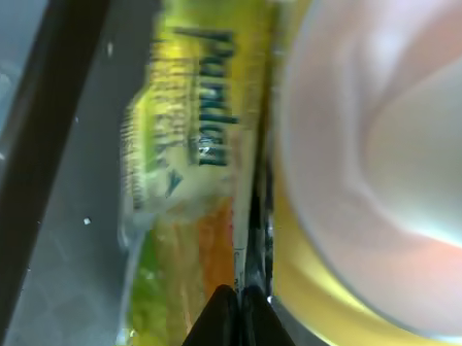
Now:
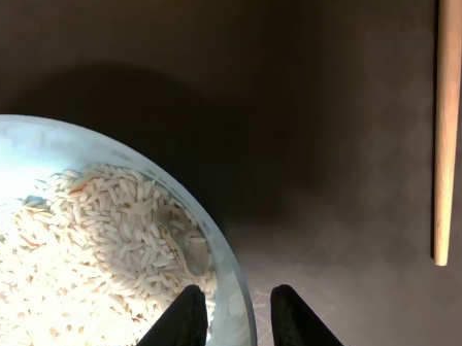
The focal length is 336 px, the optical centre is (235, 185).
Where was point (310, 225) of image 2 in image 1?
out of view
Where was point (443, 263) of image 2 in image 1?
out of view
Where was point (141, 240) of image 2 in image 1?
out of view
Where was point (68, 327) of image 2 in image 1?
out of view
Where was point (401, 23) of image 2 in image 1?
out of view
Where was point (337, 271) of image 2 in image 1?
out of view
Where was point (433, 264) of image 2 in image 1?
out of view
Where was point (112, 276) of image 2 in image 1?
out of view
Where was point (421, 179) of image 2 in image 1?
out of view
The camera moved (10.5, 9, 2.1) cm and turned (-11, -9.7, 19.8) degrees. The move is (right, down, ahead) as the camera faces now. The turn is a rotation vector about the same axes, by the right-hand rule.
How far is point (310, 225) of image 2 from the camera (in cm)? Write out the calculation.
Same point in image 1: out of view, so can't triangulate
Estimated depth ~ 12.8 cm
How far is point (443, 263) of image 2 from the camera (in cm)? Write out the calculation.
Same point in image 1: out of view, so can't triangulate
Estimated depth ~ 12.9 cm
